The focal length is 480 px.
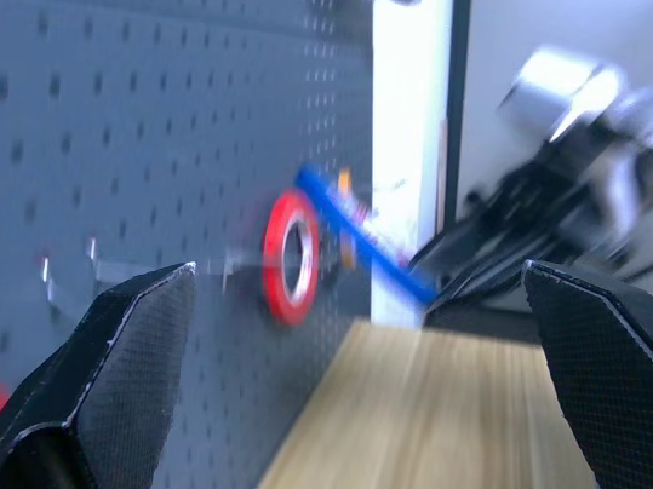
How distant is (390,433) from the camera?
47.3 cm

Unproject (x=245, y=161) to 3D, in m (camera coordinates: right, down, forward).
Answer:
(-0.060, -0.061, 0.351)

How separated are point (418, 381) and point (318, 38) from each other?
38.6 centimetres

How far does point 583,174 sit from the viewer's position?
0.900ft

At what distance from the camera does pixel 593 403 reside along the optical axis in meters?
0.08

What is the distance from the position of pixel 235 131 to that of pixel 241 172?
31mm

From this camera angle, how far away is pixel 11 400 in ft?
0.20

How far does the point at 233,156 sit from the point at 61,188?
14.0 cm

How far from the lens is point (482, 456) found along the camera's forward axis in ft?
1.46

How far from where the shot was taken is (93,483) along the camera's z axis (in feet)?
0.20

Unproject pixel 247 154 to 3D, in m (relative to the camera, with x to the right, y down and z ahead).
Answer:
(-0.059, -0.067, 0.354)

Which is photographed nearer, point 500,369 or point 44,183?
point 44,183

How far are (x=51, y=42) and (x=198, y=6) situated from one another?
0.354 feet

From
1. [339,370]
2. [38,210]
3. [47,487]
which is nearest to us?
[47,487]

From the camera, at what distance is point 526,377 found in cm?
55.4

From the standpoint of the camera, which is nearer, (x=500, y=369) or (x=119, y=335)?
(x=119, y=335)

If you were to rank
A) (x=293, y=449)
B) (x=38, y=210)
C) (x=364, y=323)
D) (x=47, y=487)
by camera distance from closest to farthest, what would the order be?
(x=47, y=487) → (x=38, y=210) → (x=293, y=449) → (x=364, y=323)

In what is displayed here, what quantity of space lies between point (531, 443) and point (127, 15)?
18.80 inches

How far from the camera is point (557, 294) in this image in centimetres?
9.3

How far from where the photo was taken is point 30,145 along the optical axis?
194 millimetres

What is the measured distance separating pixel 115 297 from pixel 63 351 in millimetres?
12

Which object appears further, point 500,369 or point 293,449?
point 500,369

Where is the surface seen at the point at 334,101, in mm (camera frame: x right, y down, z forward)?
(9, -156, 516)
